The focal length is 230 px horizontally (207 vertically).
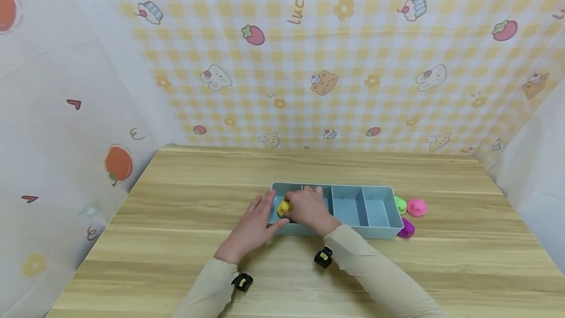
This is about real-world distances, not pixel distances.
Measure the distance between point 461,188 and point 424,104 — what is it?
0.900ft

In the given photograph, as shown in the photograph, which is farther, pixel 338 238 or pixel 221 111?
pixel 221 111

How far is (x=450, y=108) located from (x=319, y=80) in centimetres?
35.8

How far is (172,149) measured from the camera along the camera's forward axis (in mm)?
739

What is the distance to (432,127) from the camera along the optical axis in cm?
63.1

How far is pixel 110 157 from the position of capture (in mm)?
585

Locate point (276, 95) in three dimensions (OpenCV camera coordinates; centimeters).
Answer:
(-1.5, -17.7, 58.4)

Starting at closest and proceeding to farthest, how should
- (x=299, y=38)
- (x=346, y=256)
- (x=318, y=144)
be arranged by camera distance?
(x=346, y=256) → (x=299, y=38) → (x=318, y=144)

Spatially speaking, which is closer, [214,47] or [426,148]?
[214,47]

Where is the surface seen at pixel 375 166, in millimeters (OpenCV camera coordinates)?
(275, 25, 667)

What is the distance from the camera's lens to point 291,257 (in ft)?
1.613

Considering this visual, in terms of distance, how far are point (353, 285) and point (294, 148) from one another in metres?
0.431

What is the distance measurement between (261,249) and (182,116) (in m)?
0.450

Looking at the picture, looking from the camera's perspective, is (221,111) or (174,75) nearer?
(174,75)

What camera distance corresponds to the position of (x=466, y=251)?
486mm

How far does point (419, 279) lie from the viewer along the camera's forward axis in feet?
1.478

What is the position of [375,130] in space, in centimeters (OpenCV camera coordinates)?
(26.7, -9.1, 64.4)

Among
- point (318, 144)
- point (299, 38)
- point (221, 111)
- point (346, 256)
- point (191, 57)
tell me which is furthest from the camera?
point (318, 144)

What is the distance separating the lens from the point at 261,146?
73.3 cm

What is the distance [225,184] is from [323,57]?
416 millimetres

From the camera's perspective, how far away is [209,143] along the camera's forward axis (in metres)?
0.740

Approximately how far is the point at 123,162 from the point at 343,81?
0.610 metres

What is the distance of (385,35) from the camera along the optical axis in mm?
465
